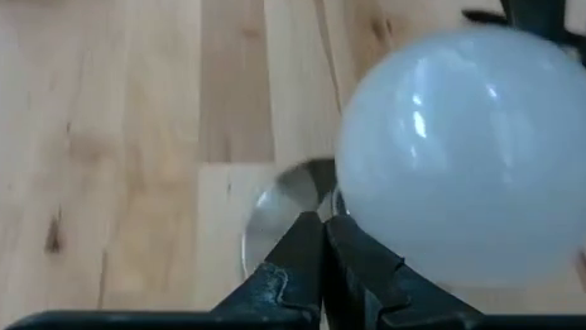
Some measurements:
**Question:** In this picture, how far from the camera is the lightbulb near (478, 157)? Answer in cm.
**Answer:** About 9.5 centimetres

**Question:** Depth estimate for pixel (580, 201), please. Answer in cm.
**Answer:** About 9.3 centimetres

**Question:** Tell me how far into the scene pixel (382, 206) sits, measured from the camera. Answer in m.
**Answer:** About 0.103 metres

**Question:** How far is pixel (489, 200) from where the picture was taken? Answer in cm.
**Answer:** About 9.5 centimetres

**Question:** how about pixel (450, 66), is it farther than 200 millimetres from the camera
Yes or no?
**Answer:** No

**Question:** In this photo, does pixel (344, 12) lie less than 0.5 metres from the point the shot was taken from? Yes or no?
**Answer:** Yes

